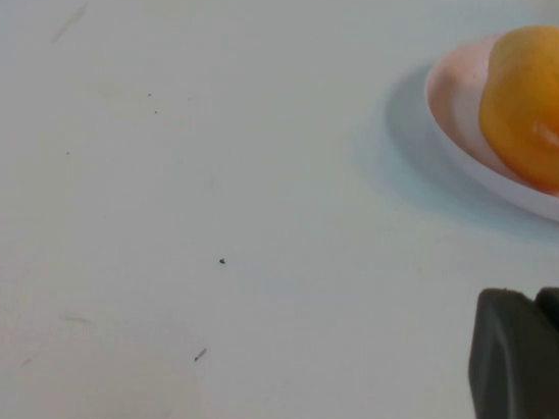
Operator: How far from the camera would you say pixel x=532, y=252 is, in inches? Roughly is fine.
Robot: Around 11 in.
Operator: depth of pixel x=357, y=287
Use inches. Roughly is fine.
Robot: About 11 in.
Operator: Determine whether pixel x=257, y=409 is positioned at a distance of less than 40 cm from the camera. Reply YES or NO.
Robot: YES.
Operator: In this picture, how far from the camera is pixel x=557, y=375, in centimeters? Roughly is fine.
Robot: Close to 8 cm.
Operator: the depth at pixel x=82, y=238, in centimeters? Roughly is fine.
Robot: I'd say 31 cm.
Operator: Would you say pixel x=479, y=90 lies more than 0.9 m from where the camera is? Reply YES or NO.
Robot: NO.
